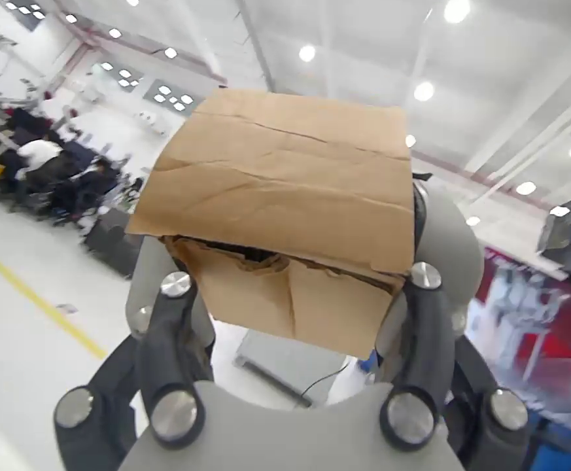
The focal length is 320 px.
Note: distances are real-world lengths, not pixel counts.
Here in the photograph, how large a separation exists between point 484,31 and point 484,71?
54.6cm

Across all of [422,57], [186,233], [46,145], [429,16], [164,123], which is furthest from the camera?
[164,123]

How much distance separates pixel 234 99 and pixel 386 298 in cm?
8.9

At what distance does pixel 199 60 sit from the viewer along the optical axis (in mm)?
6101

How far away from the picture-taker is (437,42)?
11.063ft

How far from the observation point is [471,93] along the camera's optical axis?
3803 mm

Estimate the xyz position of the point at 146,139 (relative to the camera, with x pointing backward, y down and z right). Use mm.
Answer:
(-6040, -1835, -2748)

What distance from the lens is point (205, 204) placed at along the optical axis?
9.1cm

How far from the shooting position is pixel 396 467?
55 millimetres

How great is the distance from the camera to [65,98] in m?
5.684

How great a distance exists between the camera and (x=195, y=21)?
4661mm

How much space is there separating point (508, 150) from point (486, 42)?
2.045 metres

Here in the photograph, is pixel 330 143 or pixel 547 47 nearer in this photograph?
pixel 330 143

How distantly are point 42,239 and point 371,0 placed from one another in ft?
15.040

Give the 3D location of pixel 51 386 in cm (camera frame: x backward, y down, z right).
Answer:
(-167.0, 77.1, -119.8)

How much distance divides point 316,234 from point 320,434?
0.043m

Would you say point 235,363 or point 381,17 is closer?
point 235,363

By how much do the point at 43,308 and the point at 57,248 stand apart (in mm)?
1517

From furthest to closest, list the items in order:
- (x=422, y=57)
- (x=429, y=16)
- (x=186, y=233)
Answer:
(x=422, y=57) → (x=429, y=16) → (x=186, y=233)

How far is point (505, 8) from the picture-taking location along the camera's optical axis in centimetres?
267.9

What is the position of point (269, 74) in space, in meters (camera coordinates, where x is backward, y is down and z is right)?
(-5.402, -2.872, -0.354)

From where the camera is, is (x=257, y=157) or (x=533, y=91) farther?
(x=533, y=91)

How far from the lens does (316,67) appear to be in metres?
4.733
